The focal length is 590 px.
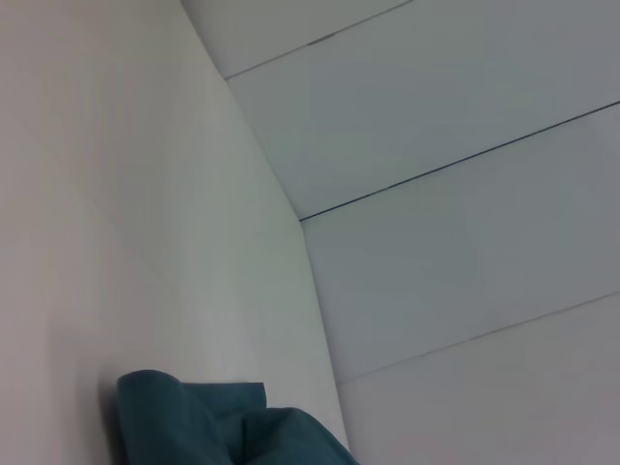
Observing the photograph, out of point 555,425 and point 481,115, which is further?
point 481,115

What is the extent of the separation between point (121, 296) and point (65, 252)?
2.22 inches

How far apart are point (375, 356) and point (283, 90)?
0.48 meters

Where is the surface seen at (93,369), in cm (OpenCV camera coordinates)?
(-11.3, 7.2, 32.0)

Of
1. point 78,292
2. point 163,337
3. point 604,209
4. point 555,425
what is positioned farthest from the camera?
point 604,209

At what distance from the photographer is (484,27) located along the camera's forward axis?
0.98 m

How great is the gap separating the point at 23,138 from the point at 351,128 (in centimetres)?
80.3

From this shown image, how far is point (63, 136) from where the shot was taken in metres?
0.38

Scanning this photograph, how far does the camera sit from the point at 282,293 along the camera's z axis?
2.812 ft

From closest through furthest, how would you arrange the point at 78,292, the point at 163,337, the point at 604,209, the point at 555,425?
the point at 78,292 → the point at 163,337 → the point at 555,425 → the point at 604,209

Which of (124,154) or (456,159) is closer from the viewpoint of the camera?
(124,154)

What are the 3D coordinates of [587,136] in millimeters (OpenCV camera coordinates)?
(540, -192, 1134)

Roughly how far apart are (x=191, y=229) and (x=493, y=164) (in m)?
0.79

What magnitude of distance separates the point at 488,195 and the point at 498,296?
8.72 inches

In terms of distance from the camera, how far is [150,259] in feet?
1.46

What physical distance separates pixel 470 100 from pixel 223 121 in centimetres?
47.9

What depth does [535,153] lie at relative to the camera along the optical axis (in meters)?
1.15

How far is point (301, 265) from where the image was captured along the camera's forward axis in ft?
3.57

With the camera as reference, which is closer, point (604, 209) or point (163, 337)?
point (163, 337)

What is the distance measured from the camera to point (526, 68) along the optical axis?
104.7 cm

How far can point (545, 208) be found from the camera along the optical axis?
3.539 feet

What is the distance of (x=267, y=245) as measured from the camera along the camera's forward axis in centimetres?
86.6

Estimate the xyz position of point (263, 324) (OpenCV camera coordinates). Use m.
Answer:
(-0.047, 0.103, 0.696)
